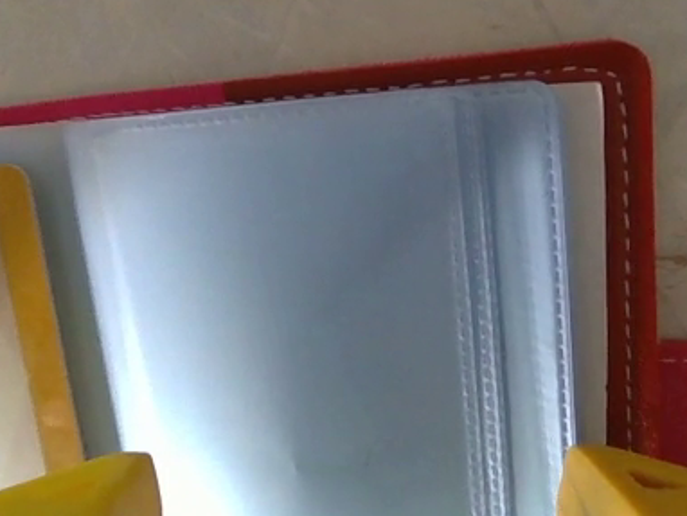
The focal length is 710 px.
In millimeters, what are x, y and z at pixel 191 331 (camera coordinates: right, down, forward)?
(-23, 11, 107)

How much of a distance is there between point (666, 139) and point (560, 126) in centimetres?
1.6

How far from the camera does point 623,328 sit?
97mm

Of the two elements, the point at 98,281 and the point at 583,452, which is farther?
the point at 98,281

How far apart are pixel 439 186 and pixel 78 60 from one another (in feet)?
0.202

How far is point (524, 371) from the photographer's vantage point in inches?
3.82

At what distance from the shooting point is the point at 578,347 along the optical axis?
9.4 cm

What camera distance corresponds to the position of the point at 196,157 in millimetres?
100

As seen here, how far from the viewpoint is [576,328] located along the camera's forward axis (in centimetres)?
9.4

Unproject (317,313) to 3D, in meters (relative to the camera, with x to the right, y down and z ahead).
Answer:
(-0.004, 0.008, 0.101)

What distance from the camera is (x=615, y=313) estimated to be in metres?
0.096

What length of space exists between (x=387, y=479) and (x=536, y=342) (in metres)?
0.031

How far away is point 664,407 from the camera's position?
10.0 cm

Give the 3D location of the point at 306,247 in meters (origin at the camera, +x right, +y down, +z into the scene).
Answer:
(-0.005, -0.002, 0.099)

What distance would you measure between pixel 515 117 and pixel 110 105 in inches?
2.48

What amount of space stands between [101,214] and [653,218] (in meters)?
0.080

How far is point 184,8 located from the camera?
10.4cm

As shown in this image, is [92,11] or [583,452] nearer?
[583,452]

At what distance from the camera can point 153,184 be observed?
0.338 ft

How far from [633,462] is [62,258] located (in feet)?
0.286
